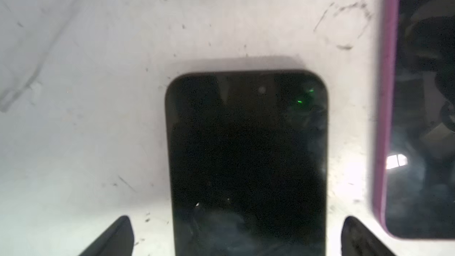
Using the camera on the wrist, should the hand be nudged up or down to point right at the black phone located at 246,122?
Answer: up
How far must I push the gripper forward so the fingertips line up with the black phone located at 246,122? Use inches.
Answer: 1
